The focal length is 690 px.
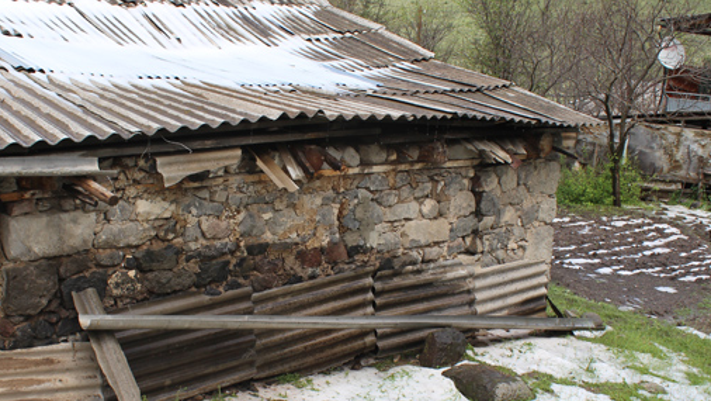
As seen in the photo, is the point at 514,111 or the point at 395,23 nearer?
the point at 514,111

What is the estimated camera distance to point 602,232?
39.1 ft

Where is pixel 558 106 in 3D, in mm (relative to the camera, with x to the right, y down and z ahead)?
(1981, -915, 6906)

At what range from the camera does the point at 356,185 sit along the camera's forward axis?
18.2 feet

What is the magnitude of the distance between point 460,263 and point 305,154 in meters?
2.07

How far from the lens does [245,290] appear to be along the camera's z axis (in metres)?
4.90

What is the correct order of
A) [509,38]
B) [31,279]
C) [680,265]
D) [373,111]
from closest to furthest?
[31,279] < [373,111] < [680,265] < [509,38]

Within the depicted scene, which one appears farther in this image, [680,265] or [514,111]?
[680,265]

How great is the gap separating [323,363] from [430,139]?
2.02 meters

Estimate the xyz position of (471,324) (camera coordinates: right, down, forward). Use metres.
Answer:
(0.92, 0.99, 5.50)

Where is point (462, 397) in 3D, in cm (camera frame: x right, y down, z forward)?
(78, 144, 501)

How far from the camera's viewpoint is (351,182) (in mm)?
5530

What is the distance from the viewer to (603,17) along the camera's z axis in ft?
54.6

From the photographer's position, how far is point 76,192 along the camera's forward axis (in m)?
4.05

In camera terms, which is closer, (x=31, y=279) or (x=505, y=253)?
(x=31, y=279)

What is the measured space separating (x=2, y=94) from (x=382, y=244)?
3090mm

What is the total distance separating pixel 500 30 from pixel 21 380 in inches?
654

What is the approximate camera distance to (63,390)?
4.07 metres

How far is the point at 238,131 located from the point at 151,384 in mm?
1772

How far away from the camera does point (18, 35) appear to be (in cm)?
563

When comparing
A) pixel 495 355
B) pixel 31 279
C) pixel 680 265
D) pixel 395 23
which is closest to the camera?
pixel 31 279

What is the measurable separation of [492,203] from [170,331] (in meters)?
3.27

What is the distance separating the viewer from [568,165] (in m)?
16.1
